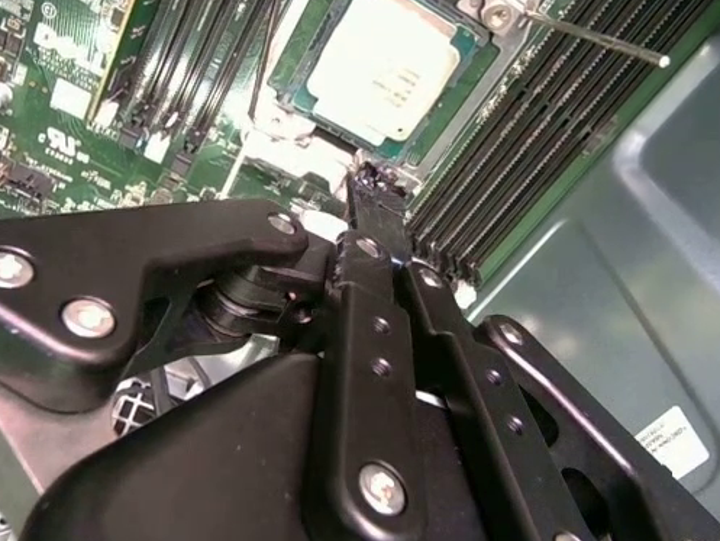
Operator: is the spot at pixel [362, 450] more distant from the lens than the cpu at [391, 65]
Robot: No.
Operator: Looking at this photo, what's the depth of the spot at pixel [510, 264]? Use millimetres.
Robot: I'd estimate 247mm.
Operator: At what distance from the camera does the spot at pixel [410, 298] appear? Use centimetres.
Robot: I'd say 12.2cm.
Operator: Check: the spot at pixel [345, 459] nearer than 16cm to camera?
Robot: Yes.
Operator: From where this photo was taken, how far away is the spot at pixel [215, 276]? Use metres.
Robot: That's 0.106m.
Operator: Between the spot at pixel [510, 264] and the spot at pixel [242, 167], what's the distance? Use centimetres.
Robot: They're about 11.9cm apart.
